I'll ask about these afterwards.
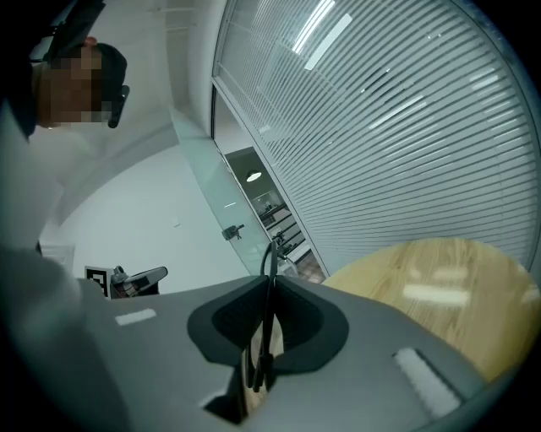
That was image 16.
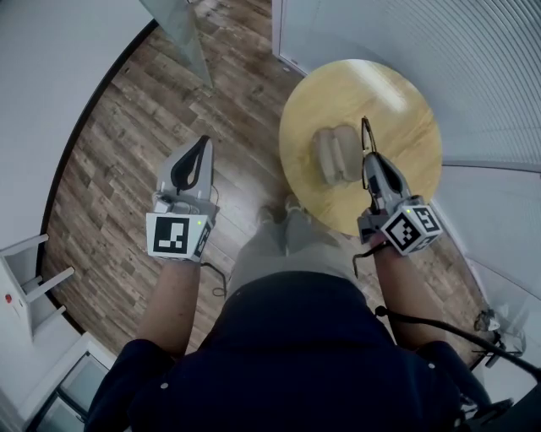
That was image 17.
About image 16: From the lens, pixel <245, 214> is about 138 cm away.
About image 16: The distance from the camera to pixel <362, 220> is 48 cm.
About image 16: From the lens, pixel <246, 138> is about 198 cm away.
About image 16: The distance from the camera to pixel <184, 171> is 142 cm.
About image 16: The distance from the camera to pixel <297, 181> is 69 cm.
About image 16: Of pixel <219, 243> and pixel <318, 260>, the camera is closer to pixel <318, 260>.
